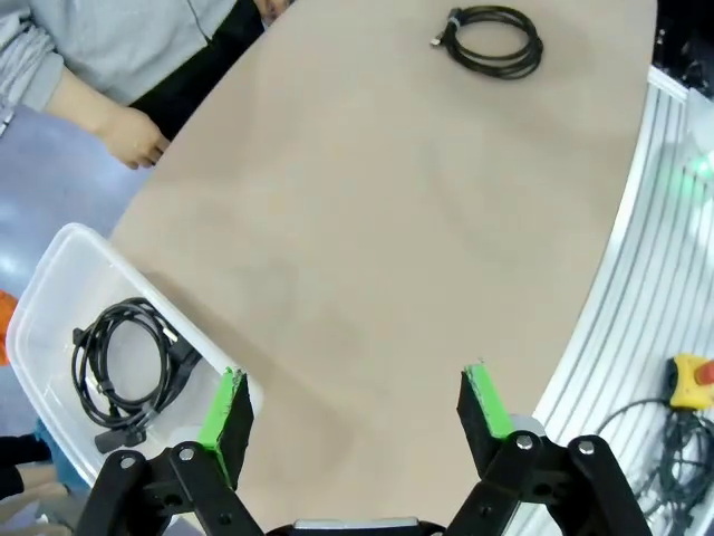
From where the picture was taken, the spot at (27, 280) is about 161 cm away.
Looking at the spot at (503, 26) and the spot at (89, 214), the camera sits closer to the spot at (503, 26).
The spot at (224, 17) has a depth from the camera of 59 cm.
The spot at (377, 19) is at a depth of 56 cm.
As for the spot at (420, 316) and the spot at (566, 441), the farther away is the spot at (566, 441).
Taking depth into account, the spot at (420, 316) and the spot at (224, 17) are 61 cm apart.
